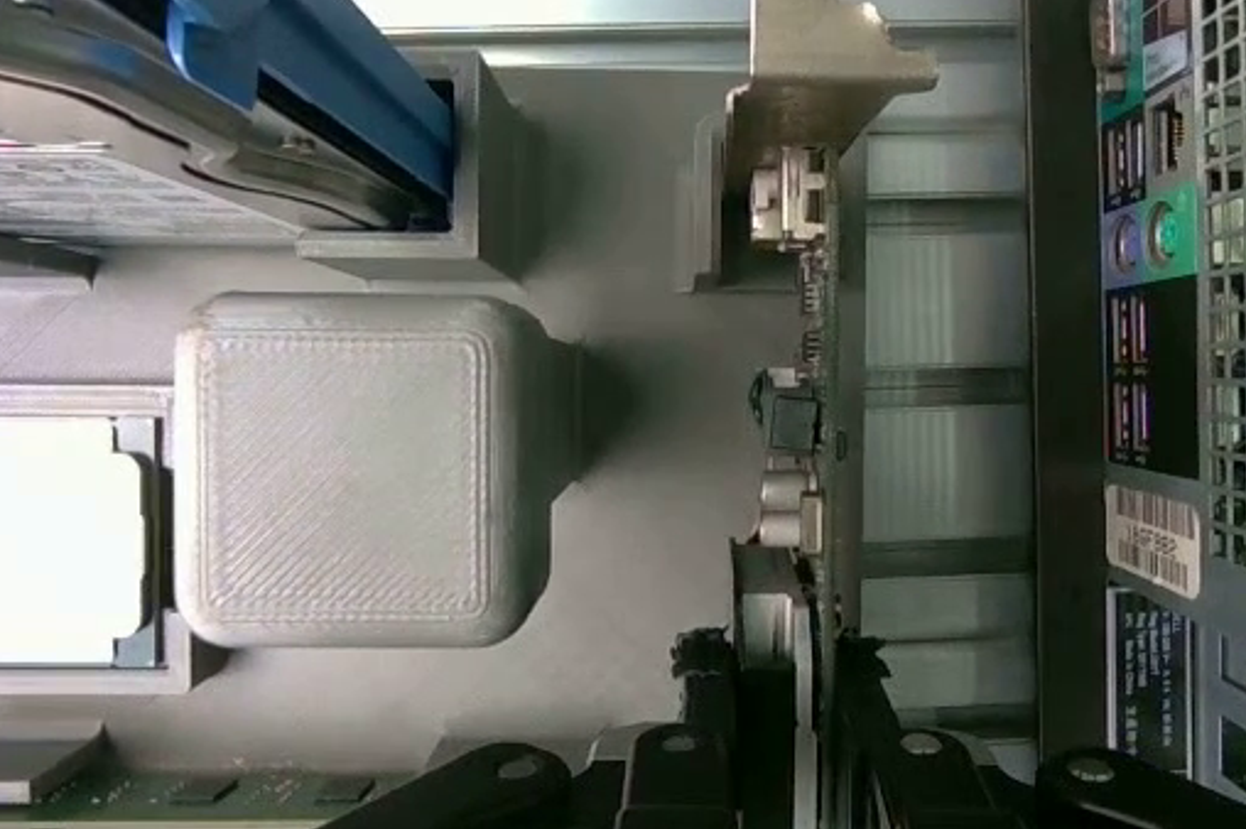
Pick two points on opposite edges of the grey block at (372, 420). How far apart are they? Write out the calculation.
Real size ≈ 2.8 cm
Opposite edges: (372, 295), (372, 646)
Size in pixels = 646 - 295 = 351 px
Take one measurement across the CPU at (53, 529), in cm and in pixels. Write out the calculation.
Real size ≈ 5.1 cm
Opposite edges: (53, 418), (53, 668)
Size in pixels = 668 - 418 = 250 px
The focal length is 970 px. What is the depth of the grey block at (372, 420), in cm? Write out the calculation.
Depth = focal length * real size / size in pixels = 970 * 2.8 / 351 = 7.7 cm
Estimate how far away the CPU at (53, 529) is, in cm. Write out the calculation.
Depth = focal length * real size / size in pixels = 970 * 5.1 / 250 = 19.8 cm
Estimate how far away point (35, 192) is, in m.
0.139
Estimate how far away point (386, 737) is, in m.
0.212
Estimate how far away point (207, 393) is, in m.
0.075
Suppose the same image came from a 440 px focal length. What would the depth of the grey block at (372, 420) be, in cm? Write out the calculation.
Depth = focal length * real size / size in pixels = 440 * 2.8 / 351 = 3.5 cm
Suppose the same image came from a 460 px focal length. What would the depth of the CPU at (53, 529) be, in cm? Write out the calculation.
Depth = focal length * real size / size in pixels = 460 * 5.1 / 250 = 9.4 cm
